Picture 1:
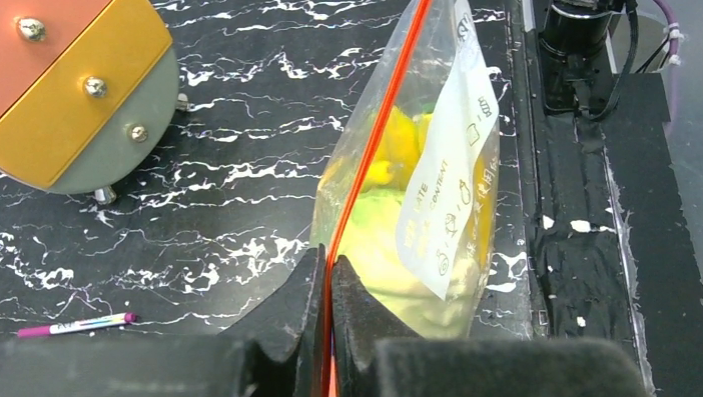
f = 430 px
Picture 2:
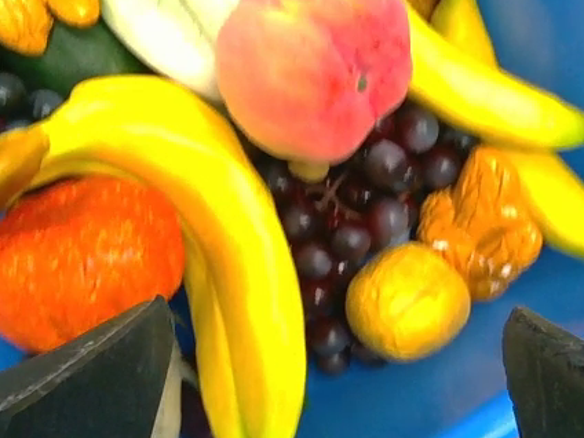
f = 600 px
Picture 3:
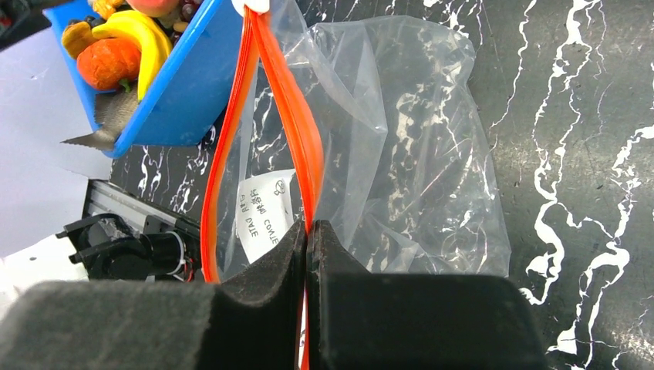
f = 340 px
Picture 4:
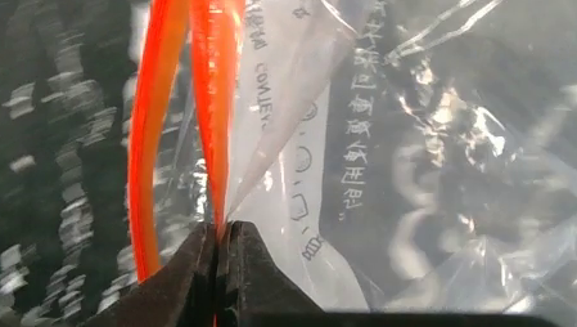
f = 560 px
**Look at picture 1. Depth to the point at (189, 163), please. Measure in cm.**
53.4 cm

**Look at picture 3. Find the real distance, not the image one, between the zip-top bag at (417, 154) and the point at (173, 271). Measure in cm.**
37.7 cm

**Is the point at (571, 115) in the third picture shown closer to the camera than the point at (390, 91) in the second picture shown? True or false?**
false

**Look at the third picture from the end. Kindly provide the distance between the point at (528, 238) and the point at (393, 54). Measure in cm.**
11.5 cm

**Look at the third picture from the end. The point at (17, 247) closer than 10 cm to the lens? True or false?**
false

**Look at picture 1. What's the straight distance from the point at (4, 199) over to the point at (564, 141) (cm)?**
70.9 cm

